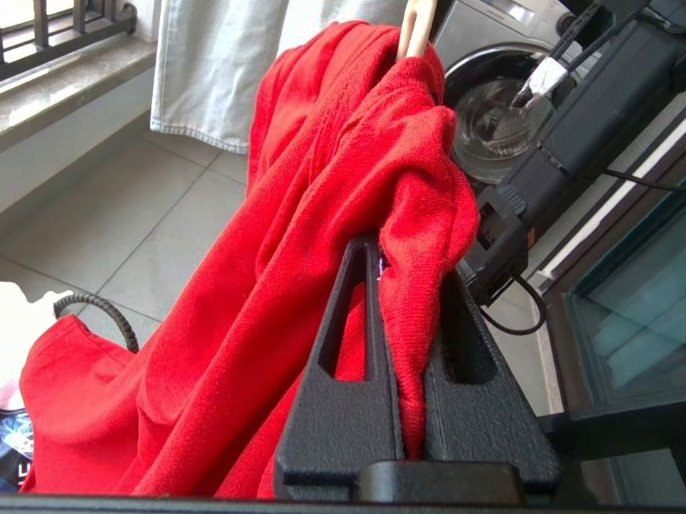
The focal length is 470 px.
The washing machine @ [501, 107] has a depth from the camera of 143.4 centimetres.
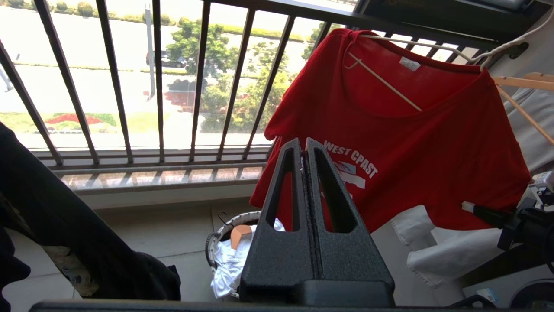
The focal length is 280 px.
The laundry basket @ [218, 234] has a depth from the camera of 113.8 centimetres.
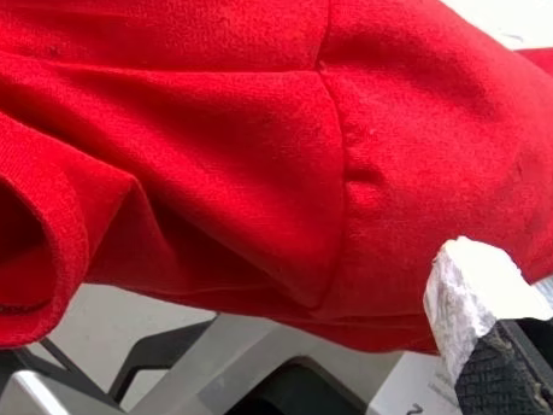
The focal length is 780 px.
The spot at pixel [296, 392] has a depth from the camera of 62.8 centimetres.
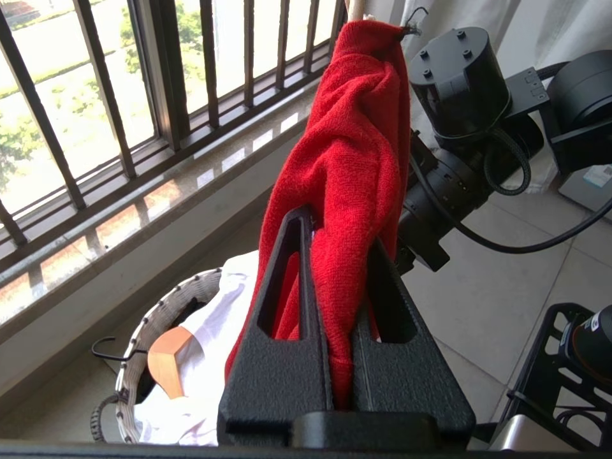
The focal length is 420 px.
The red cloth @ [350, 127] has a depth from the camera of 13.4 centimetres.
